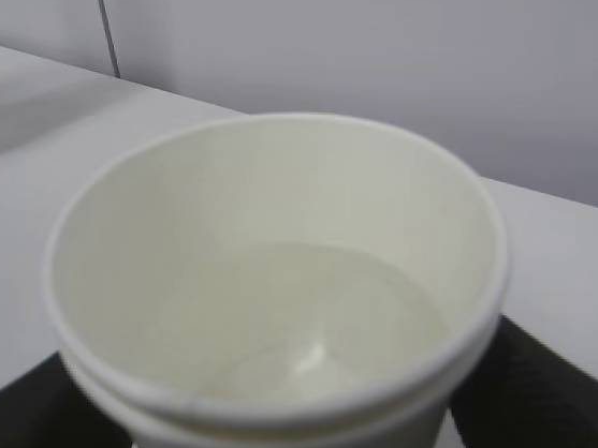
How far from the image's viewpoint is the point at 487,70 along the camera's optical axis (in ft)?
0.90

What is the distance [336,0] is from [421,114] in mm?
81

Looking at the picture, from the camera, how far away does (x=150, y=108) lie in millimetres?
359

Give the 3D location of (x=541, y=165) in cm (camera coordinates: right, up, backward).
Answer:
(13.1, 3.2, -28.4)

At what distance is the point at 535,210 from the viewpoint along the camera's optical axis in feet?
0.79

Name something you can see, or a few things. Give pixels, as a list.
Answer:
- cup (280, 333)

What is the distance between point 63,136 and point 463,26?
242mm

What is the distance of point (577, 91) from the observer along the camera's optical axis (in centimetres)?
25.6

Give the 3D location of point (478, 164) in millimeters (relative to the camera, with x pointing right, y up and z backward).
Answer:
(103, 34, -304)

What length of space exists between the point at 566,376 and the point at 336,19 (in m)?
0.27

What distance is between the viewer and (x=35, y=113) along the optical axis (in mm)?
362

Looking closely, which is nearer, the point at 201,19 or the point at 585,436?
the point at 585,436

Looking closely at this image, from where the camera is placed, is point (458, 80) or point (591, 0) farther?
point (458, 80)

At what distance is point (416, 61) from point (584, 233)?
129 millimetres

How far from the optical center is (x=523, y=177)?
0.959 feet

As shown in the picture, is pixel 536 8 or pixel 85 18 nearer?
pixel 536 8

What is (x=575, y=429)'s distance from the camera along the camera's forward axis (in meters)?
0.07

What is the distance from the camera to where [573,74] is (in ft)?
0.83
